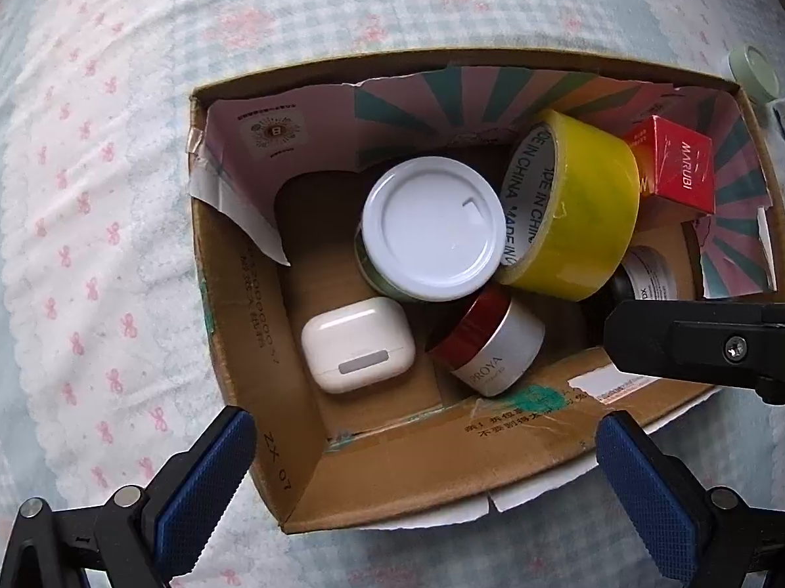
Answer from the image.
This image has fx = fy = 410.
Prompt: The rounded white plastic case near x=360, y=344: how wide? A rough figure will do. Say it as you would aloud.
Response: Six centimetres.

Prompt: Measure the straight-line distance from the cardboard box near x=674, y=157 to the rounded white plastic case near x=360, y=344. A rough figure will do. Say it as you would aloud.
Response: Eighteen centimetres.

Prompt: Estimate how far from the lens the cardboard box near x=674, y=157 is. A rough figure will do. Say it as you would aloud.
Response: Fifteen centimetres.

